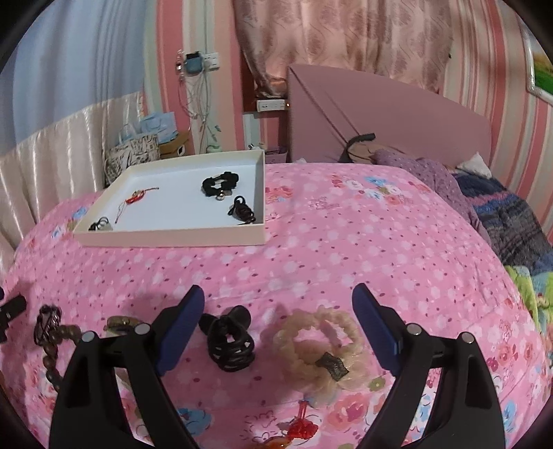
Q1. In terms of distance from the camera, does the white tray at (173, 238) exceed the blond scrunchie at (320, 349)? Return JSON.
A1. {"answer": true}

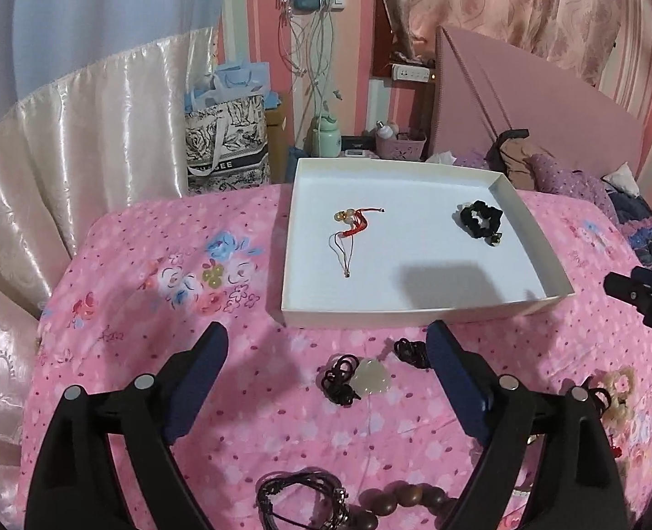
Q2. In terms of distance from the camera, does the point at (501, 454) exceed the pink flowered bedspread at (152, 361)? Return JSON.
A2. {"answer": false}

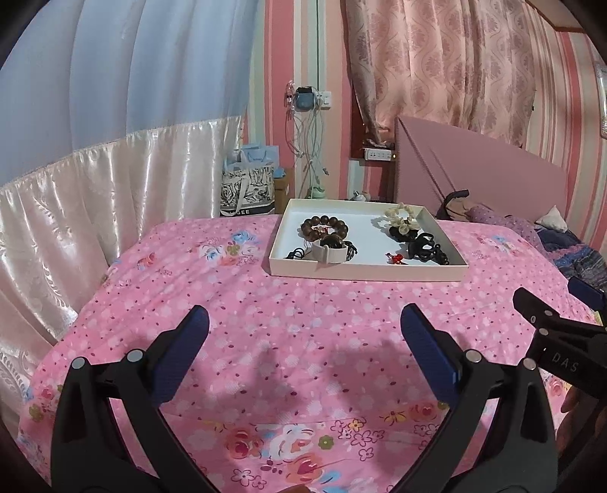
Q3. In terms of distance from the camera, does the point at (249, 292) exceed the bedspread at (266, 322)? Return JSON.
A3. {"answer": true}

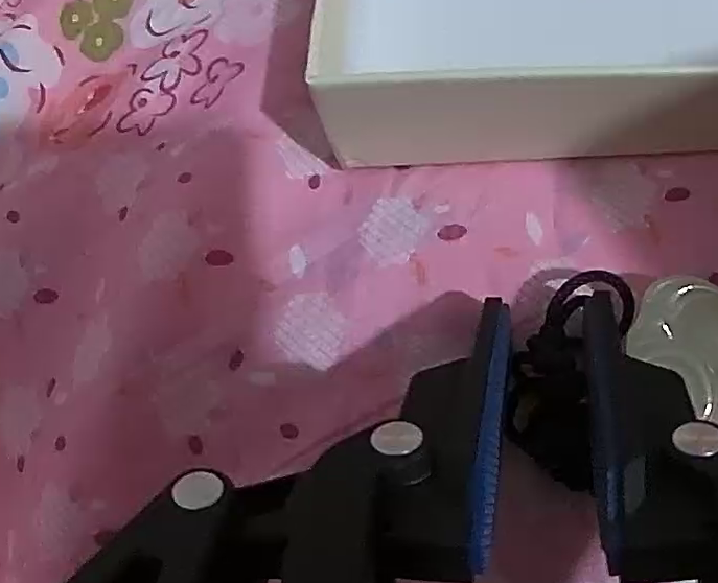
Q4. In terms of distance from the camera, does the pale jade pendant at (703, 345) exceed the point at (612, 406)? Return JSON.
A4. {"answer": true}

